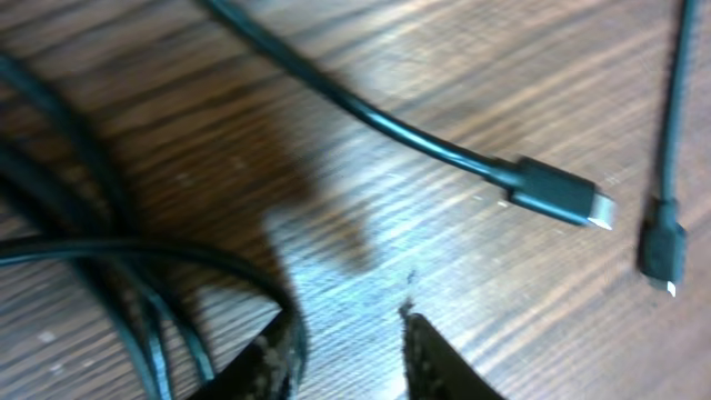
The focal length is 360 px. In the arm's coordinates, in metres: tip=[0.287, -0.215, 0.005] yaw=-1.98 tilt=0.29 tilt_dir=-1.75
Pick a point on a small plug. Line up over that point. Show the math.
Small plug: at (662, 238)
Where the gripper would land: (339, 293)
Error right in the picture ≈ 0.122 m
Error up in the picture ≈ 0.004 m
Picture right, in the arm's axes = (cos(yaw), sin(yaw)) = (cos(-1.98), sin(-1.98)) = (-0.398, -0.917)
Picture up, in the arm's axes = (-sin(yaw), cos(yaw)) = (0.917, -0.398)
Move = error right · picture right + error up · picture up = 0.122 · (-0.398, -0.917) + 0.004 · (0.917, -0.398) = (-0.045, -0.113) m
Target = tip + move = (0.287, -0.215) + (-0.045, -0.113) = (0.242, -0.328) m
Length of the move = √((-0.045)² + (-0.113)²) = 0.122 m
Already lined up (within 0.02 m)? 0.122 ≥ 0.02, so no
